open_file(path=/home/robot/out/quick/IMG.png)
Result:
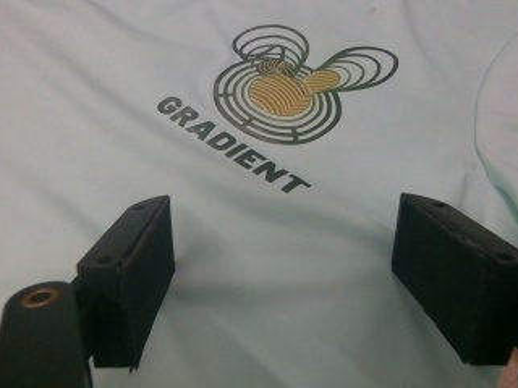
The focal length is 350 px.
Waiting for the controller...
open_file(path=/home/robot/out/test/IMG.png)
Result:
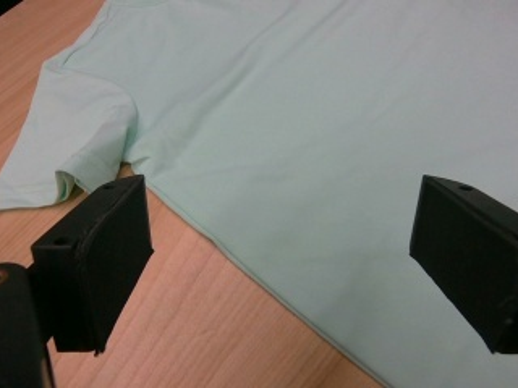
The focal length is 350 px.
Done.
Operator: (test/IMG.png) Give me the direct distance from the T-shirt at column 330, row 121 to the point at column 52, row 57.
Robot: around 0.258 meters
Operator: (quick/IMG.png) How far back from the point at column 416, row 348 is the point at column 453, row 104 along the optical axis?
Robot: around 0.053 meters
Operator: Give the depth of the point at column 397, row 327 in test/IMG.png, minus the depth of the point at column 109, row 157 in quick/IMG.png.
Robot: 0.020 meters
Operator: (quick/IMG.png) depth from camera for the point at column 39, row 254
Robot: around 0.108 meters
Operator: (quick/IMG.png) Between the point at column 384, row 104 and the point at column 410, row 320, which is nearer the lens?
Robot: the point at column 410, row 320
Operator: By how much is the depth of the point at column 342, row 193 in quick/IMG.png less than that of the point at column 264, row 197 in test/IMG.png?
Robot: 0.075 meters
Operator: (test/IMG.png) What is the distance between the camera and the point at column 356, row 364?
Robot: around 0.143 meters
